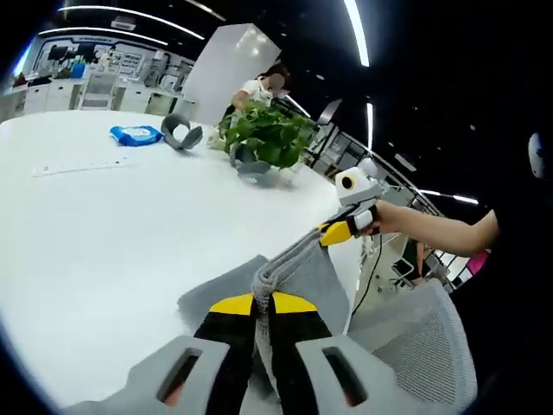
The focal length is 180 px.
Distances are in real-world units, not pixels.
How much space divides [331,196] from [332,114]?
3.794ft

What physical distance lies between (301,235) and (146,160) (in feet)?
1.526

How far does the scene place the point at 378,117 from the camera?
3.567 meters

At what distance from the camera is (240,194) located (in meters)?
0.498

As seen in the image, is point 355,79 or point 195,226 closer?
point 195,226

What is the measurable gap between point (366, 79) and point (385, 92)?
441 mm

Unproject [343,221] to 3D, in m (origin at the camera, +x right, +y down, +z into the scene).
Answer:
(0.105, 0.016, 0.247)

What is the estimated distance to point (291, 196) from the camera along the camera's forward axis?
28.12 inches

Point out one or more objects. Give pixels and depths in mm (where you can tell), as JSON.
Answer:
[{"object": "potted green plant", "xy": [266, 140], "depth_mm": 637}, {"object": "grey towel", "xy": [304, 268]}, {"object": "white table", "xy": [104, 216]}, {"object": "blue wipes pack", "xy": [136, 134], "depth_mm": 415}, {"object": "white strip", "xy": [82, 164]}]

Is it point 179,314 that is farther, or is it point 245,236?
point 245,236

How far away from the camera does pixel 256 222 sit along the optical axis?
42.4 centimetres

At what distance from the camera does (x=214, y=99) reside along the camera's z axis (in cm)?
268.0

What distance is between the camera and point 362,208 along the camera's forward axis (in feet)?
0.894

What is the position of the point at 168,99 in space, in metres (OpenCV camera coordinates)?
(-2.268, -2.472, 3.083)

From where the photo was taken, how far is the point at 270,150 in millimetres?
629

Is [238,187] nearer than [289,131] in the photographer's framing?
Yes

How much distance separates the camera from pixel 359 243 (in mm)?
700

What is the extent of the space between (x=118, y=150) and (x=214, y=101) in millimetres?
2999
